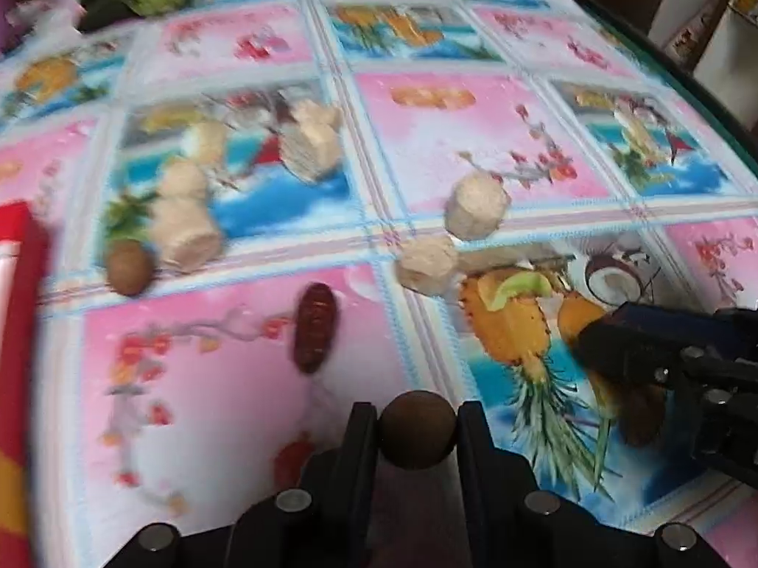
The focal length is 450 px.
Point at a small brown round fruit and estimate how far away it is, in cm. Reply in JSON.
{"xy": [416, 424], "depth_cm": 11.4}
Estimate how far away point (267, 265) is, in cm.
17.4
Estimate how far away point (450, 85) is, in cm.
27.2
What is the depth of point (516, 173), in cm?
23.0
